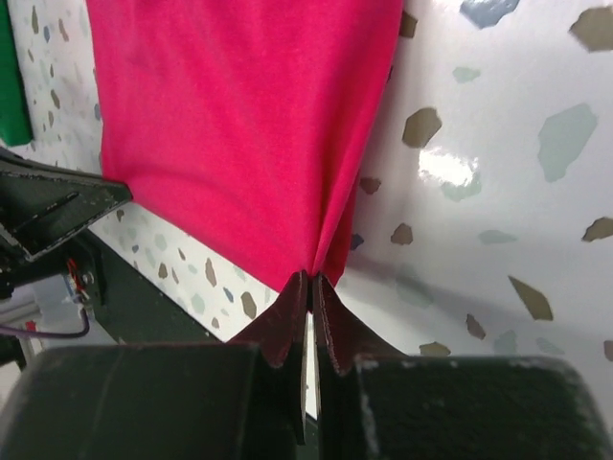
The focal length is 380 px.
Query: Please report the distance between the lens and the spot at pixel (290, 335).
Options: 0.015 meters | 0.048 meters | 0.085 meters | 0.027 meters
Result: 0.085 meters
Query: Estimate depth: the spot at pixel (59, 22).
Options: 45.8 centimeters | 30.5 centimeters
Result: 30.5 centimeters
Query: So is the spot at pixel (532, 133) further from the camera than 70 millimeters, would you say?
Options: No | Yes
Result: Yes
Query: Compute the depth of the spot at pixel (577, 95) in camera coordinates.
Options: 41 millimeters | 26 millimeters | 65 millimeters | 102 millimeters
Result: 102 millimeters
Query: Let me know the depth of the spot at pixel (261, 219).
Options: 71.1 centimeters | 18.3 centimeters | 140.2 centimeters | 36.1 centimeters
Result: 18.3 centimeters
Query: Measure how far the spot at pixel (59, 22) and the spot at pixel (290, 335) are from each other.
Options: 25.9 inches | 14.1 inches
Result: 14.1 inches
